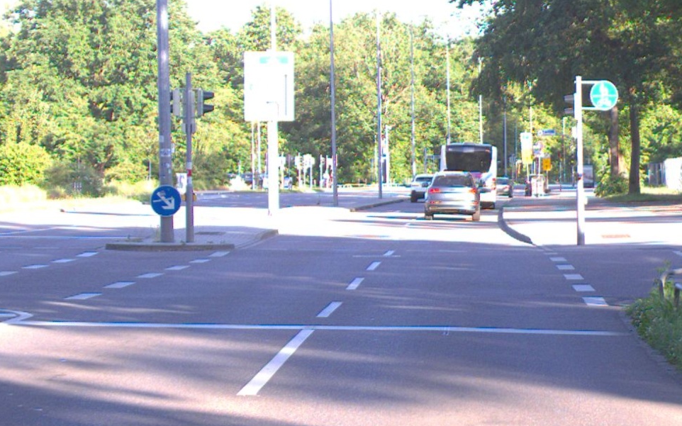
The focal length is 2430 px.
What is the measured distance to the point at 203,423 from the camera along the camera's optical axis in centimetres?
1481

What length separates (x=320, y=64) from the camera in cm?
7551

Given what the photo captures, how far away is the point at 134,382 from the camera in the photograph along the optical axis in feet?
57.4

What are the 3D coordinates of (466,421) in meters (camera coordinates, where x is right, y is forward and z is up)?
(0.77, 14.88, -1.27)

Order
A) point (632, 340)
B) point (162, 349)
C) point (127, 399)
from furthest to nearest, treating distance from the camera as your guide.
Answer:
point (632, 340), point (162, 349), point (127, 399)

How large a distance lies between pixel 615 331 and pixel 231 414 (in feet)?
30.3

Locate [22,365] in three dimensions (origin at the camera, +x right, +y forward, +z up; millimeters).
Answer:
(-2428, 18650, -1154)

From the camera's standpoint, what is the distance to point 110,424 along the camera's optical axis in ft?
48.2

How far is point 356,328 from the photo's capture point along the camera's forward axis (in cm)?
2355

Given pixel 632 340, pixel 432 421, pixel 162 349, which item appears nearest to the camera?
pixel 432 421

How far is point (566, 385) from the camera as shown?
17.7 metres

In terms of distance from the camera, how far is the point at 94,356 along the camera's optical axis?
1943cm

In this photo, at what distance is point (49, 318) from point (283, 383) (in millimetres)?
7338

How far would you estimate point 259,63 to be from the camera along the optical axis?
7552cm

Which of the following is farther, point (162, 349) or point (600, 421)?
point (162, 349)

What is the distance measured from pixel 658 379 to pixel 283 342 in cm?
446

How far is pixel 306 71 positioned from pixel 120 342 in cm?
5449

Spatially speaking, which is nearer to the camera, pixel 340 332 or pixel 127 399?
pixel 127 399

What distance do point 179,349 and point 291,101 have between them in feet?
182

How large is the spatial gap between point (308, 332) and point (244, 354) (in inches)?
115

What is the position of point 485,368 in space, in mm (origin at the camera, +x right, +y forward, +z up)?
(1127, 18839, -1197)

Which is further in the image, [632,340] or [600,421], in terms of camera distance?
[632,340]

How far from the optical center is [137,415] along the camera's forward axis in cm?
1522
